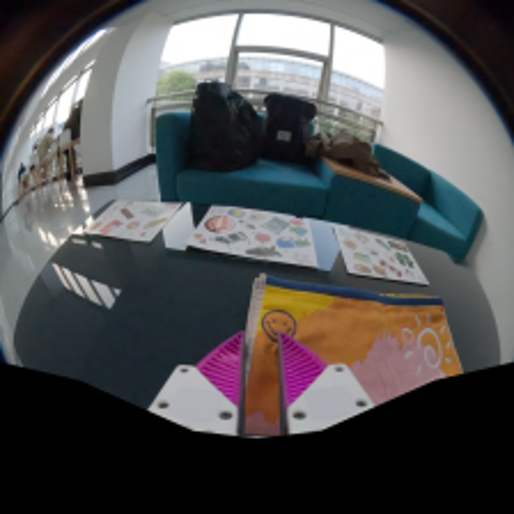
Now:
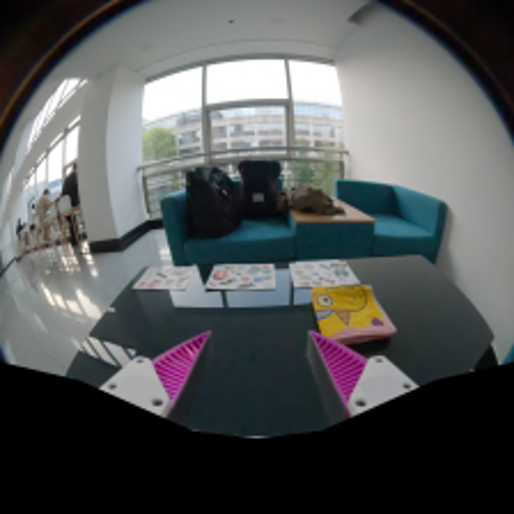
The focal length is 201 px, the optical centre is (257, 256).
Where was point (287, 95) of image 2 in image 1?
[328, 53]
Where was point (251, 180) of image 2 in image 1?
[278, 114]
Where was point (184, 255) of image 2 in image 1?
[176, 189]
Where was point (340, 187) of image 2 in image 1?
[379, 152]
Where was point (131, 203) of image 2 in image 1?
[135, 134]
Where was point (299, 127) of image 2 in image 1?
[335, 85]
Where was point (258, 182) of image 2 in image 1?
[286, 119]
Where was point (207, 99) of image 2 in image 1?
[238, 41]
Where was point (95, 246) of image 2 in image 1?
[88, 180]
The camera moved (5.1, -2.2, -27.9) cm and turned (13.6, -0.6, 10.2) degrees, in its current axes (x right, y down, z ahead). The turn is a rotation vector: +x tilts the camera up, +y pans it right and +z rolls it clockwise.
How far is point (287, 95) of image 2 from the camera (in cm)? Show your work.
Same point in image 1: (328, 53)
Lens distortion: too large to triangulate
Estimated depth ~ 227.0 cm
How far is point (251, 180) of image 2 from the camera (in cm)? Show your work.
Same point in image 1: (278, 114)
Lens distortion: too large to triangulate
Estimated depth ~ 134.1 cm
